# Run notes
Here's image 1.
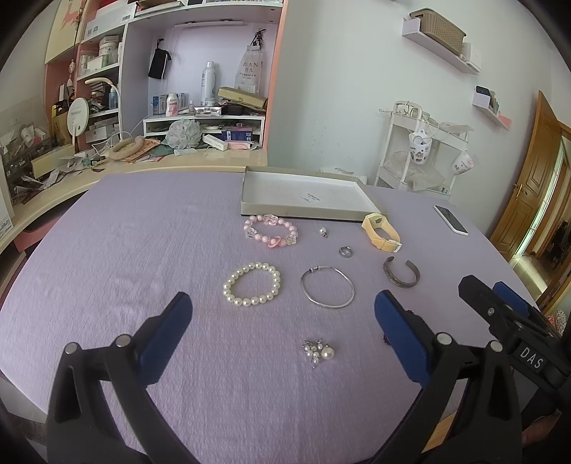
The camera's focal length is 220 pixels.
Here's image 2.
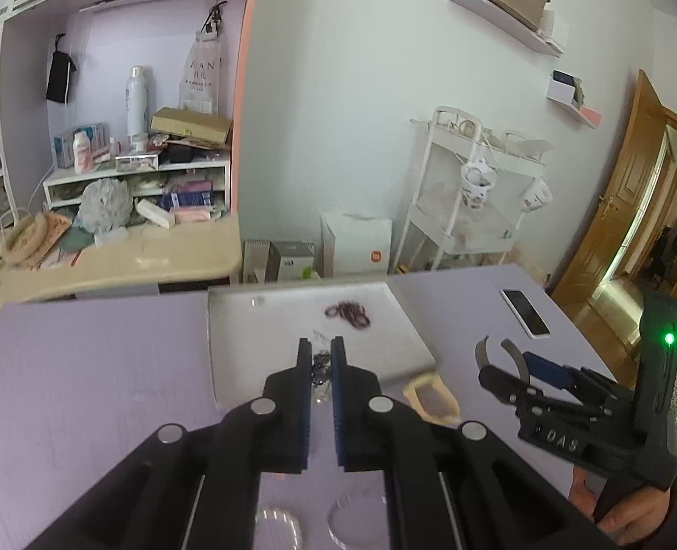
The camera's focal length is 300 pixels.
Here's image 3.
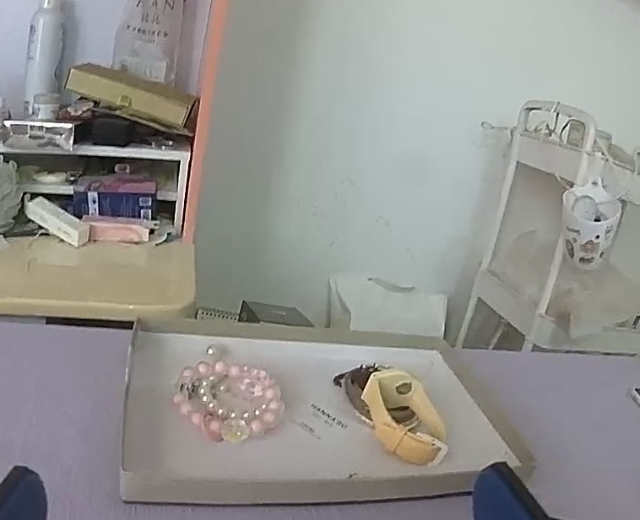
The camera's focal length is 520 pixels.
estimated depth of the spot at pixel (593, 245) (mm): 728
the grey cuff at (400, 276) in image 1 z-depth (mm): 313
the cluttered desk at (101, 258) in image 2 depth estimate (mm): 456
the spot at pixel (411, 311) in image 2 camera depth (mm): 477
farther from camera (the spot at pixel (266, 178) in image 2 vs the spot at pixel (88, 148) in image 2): spot at pixel (266, 178) in image 2
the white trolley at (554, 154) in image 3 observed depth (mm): 845
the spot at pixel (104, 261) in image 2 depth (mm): 450
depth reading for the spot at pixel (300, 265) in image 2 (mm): 750
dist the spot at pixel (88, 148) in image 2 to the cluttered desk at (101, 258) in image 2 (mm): 288
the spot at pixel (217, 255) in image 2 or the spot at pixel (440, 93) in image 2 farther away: spot at pixel (440, 93) in image 2
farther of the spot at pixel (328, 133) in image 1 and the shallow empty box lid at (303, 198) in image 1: spot at pixel (328, 133) in image 1
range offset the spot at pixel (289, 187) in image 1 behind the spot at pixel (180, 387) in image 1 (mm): 358
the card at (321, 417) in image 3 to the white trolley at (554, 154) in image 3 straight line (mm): 692
